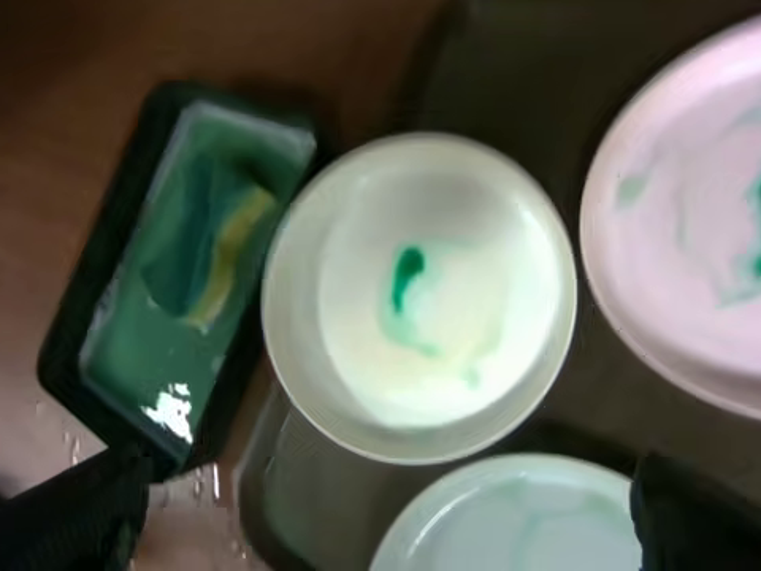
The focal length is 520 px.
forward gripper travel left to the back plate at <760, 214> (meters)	0.169
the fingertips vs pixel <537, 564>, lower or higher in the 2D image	higher
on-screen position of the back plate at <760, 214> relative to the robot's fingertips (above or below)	above
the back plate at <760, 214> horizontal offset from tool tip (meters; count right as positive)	+0.181
